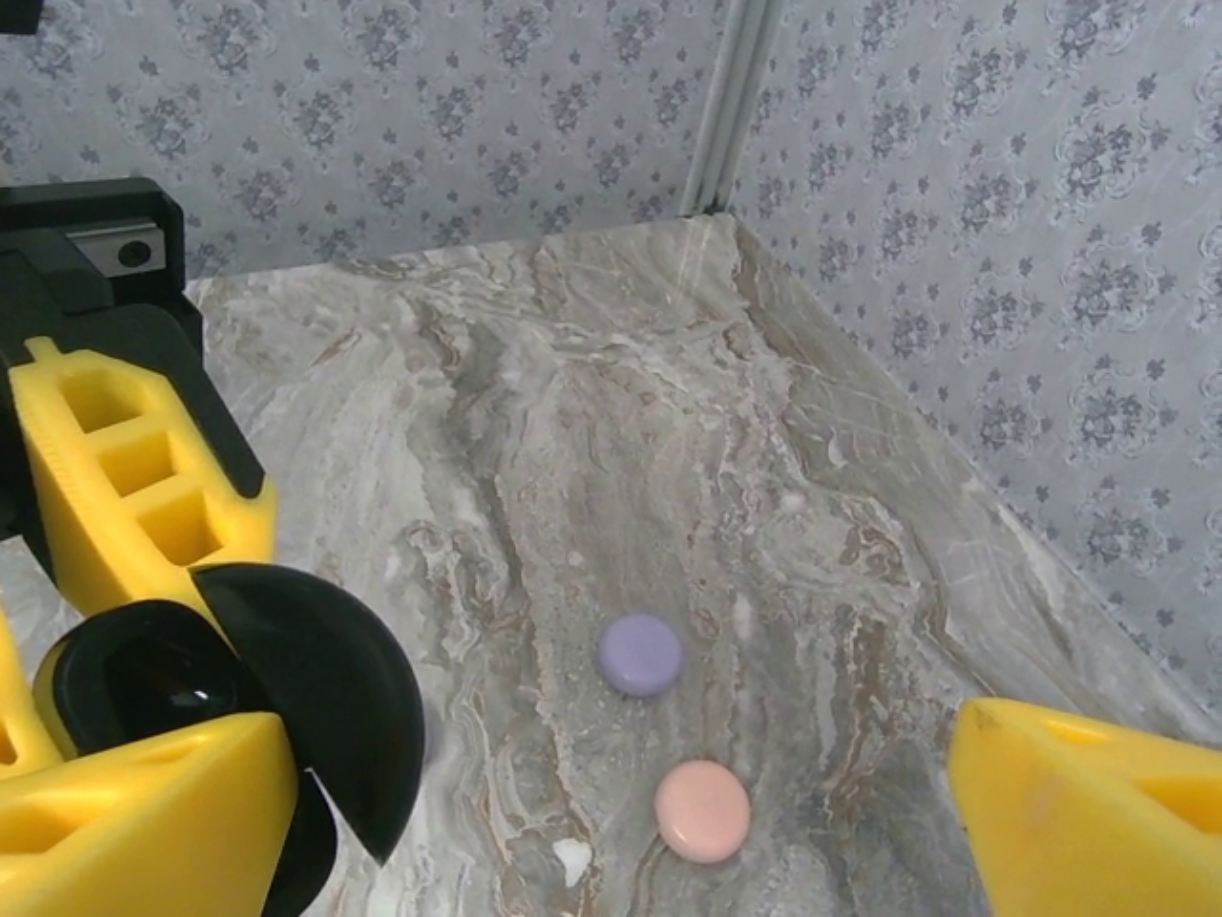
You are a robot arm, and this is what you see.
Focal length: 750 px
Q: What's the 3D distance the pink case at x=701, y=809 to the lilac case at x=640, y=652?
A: The distance of the pink case at x=701, y=809 from the lilac case at x=640, y=652 is about 90 mm.
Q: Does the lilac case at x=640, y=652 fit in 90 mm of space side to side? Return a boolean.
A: true
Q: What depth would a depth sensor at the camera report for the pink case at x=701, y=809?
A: The pink case at x=701, y=809 is at a depth of 378 mm.
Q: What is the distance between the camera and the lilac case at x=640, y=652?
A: The distance between the camera and the lilac case at x=640, y=652 comes out to 431 mm.
